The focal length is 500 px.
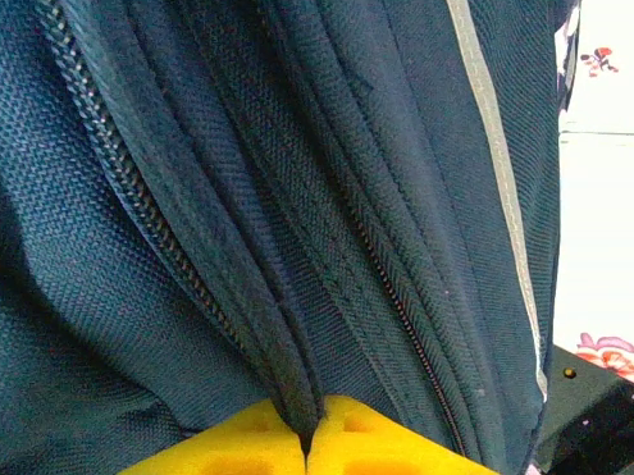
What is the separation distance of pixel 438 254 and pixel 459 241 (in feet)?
0.048

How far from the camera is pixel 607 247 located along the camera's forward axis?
0.784 metres

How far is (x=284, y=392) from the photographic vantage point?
0.261 feet

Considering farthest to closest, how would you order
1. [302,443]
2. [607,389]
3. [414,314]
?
[607,389], [414,314], [302,443]

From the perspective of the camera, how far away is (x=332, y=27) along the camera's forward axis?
7.7 centimetres

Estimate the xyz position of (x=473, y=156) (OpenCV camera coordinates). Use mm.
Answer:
(35, -18, 113)

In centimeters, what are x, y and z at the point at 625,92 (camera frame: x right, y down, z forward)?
(43.3, -20.3, 71.5)

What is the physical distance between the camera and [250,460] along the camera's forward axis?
7.0 centimetres

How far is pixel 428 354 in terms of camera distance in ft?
0.348

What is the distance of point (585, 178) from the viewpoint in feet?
2.716

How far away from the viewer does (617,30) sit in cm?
60.3

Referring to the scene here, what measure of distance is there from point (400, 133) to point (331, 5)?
0.025 metres

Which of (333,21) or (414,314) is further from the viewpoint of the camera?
(414,314)

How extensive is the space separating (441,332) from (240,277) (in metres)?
0.049

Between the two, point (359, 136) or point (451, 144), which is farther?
point (451, 144)

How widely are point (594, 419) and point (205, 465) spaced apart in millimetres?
255

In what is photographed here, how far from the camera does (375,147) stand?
8.6 cm

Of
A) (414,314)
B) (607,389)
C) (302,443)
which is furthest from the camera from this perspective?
(607,389)

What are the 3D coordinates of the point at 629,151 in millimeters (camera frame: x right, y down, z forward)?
(494, -136, 806)

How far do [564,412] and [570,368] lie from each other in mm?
24

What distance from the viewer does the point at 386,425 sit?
7.8cm
